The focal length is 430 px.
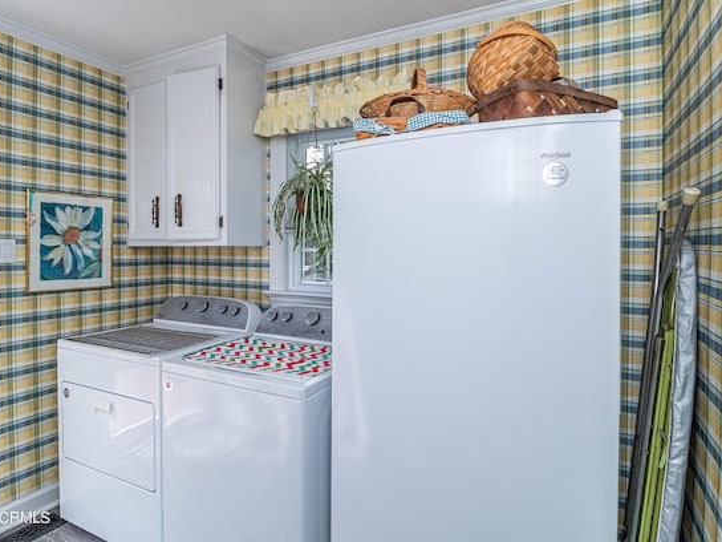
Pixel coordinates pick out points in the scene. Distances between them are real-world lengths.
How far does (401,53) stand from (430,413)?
1.76m

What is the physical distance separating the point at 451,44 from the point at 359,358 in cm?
158

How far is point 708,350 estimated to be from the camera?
1160 mm

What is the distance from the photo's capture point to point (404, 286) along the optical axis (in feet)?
3.77

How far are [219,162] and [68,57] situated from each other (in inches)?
40.2

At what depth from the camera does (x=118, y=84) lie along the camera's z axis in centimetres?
254

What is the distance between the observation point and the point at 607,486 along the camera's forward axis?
949 mm

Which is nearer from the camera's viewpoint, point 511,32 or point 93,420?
point 511,32

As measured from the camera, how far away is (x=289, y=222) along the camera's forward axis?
2341 mm

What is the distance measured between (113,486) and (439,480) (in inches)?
64.3

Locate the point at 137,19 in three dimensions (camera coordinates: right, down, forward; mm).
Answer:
(-1041, -1170, 1992)

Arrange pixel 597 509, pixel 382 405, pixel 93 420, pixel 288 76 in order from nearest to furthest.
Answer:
1. pixel 597 509
2. pixel 382 405
3. pixel 93 420
4. pixel 288 76

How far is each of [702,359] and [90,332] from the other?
2.78 m

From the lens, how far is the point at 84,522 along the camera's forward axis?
2.07 m

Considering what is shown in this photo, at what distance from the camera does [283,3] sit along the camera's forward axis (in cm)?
185

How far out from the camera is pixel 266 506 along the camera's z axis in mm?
1501

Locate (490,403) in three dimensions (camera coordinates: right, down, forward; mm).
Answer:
(315, 322, 1039)

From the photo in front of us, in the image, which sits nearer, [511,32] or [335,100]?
[511,32]

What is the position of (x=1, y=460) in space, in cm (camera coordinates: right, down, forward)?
(-174, 92, 207)

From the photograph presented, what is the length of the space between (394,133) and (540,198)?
1.64 feet

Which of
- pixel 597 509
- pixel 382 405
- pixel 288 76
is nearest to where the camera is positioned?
pixel 597 509

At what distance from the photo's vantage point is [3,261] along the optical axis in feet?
6.73

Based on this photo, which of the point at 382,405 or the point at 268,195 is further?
the point at 268,195
